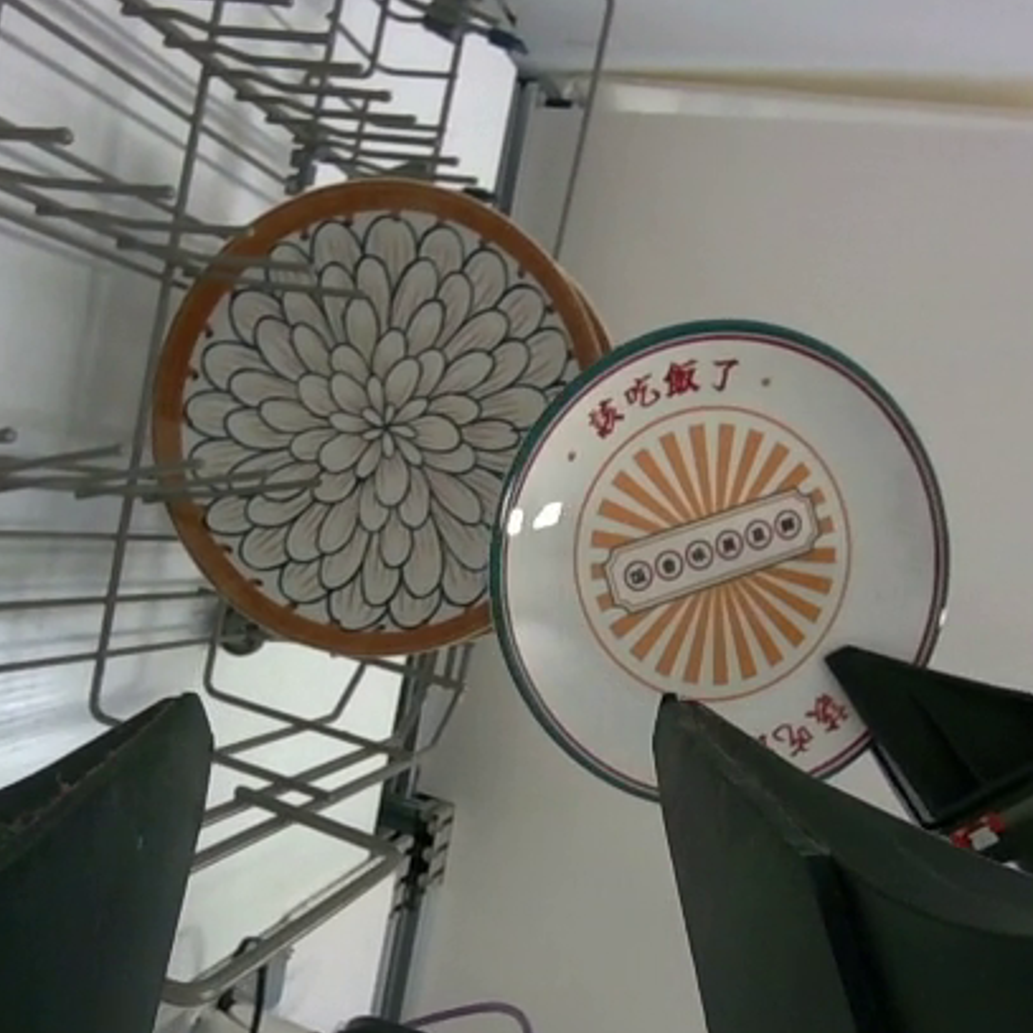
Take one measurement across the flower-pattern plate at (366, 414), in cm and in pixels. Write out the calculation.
Physical size ≈ 21.0 cm
Edge pixels: (263, 631), (452, 190)
Size in pixels = sqrt((452 - 263)^2 + (631 - 190)^2) = 480 px
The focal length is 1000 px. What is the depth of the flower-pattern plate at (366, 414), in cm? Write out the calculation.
Depth = focal length * physical size / size in pixels = 1000 * 21.0 / 480 = 43.8 cm
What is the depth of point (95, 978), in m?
0.099
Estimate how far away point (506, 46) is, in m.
0.778
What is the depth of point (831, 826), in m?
0.091
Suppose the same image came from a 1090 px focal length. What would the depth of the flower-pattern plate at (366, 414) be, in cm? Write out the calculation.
Depth = focal length * physical size / size in pixels = 1090 * 21.0 / 480 = 47.7 cm
